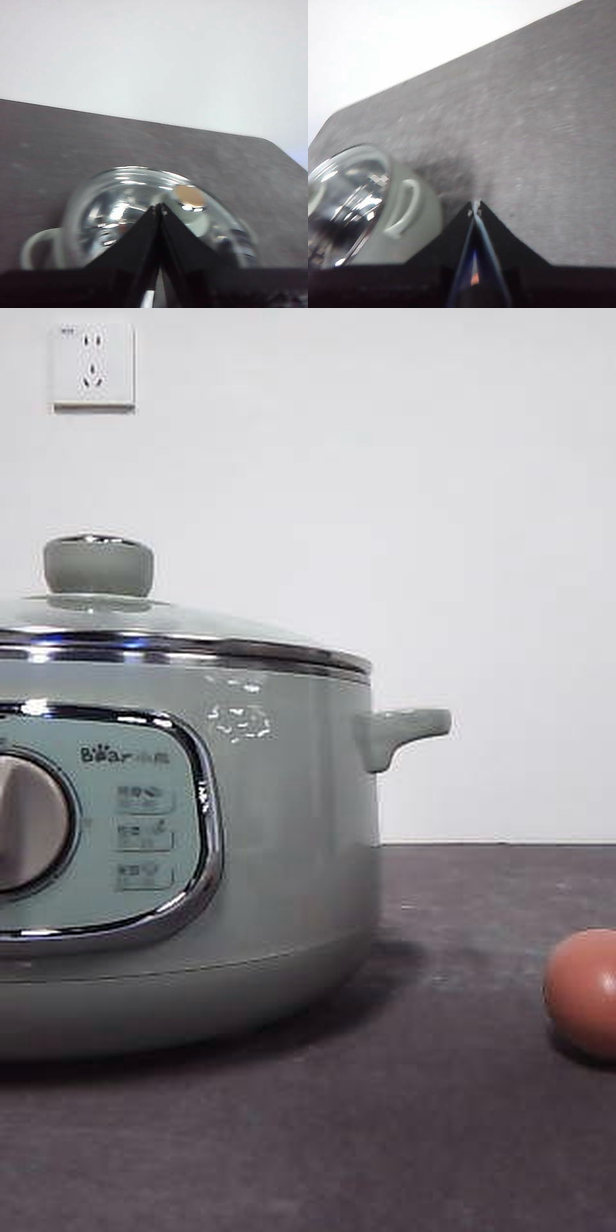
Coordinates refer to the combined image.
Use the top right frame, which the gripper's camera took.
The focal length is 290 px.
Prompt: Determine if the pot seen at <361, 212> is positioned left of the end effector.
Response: Yes

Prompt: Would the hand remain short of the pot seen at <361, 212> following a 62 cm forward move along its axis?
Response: No

